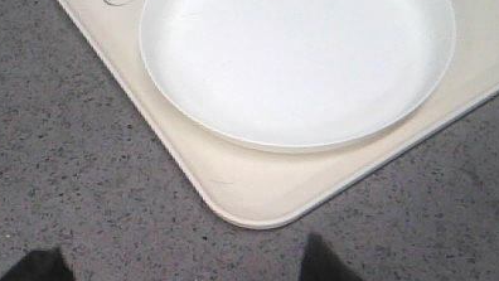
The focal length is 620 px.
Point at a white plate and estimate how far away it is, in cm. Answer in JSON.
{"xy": [296, 35], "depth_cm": 38.3}
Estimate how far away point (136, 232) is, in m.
0.33
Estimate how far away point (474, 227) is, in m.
0.31
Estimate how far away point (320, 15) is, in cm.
39.0
